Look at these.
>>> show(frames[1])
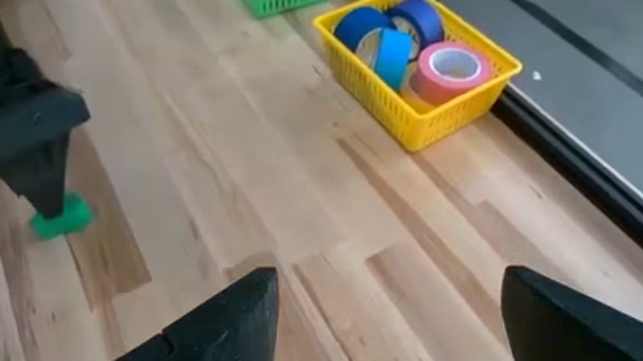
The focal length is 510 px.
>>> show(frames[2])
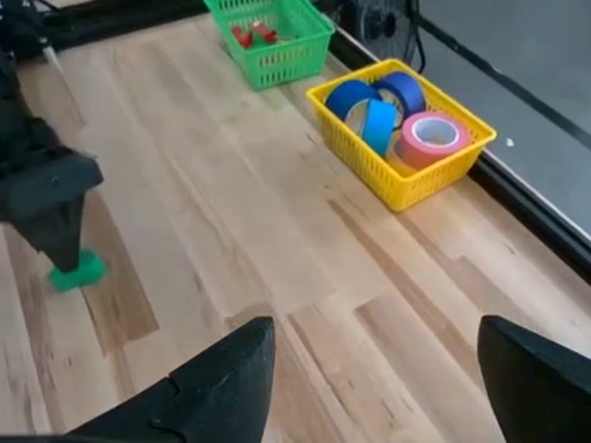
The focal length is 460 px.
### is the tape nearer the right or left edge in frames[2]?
right

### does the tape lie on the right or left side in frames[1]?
right

